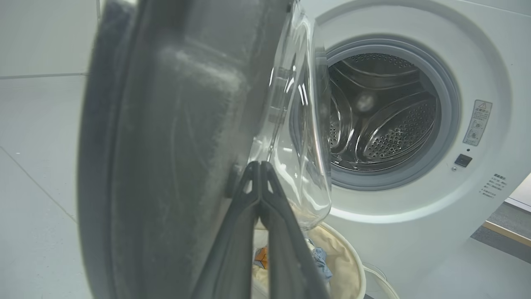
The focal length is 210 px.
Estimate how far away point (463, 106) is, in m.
0.347
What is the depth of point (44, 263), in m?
0.468
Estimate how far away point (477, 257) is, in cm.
84.0
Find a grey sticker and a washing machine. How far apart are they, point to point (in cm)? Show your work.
Grey sticker: at (482, 106), depth ≈ 33.3 cm
Washing machine: at (428, 57), depth ≈ 34.4 cm
Offset in the image plane ≈ 12.3 cm
Depth offset = 34.4 - 33.3 = 1.1 cm
Total distance = √(offset in the image plane² + depth offset²) = √(12.3² + 1.1²) = 12.3 cm
